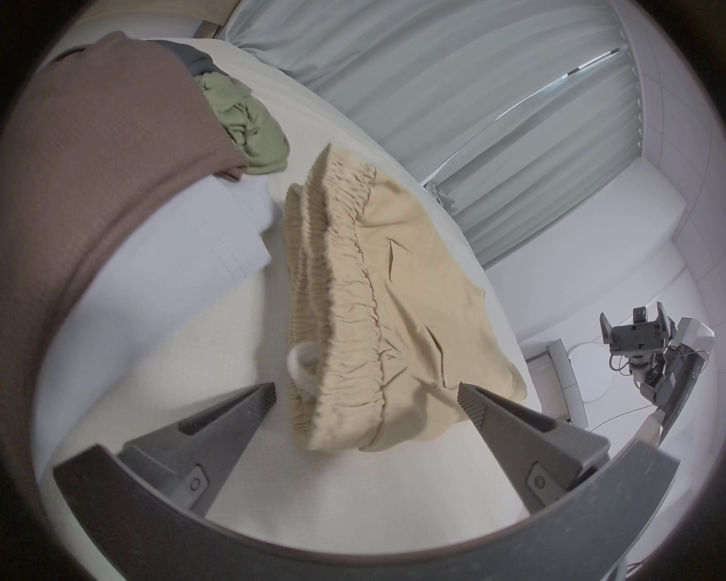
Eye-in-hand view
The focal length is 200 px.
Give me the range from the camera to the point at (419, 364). 10 centimeters
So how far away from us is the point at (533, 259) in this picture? 159 centimeters
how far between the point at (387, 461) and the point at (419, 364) 6 centimeters
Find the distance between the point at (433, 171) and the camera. 112 centimeters
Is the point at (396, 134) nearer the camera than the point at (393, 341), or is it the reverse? The point at (393, 341)
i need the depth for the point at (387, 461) 9 centimeters
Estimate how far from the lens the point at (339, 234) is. 9 centimeters
